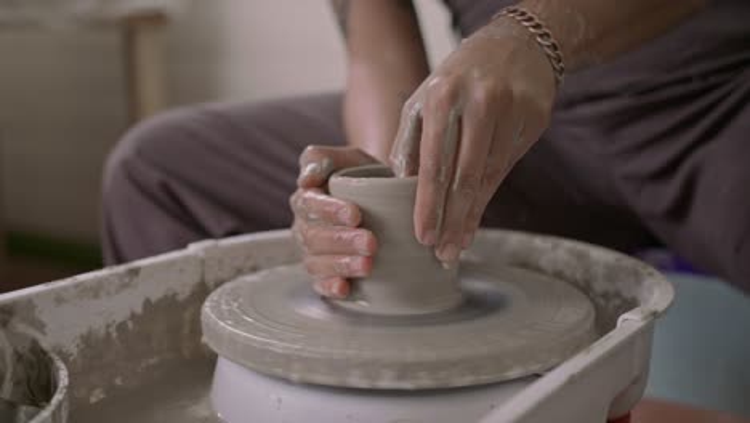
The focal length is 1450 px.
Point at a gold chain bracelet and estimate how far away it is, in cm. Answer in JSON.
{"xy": [539, 37], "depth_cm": 110.2}
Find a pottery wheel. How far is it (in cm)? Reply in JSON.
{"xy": [401, 343], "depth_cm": 103.2}
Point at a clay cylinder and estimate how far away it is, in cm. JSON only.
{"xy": [396, 247], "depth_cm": 109.4}
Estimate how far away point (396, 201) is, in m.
1.077
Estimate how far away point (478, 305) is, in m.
1.124
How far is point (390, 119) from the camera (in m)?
1.481
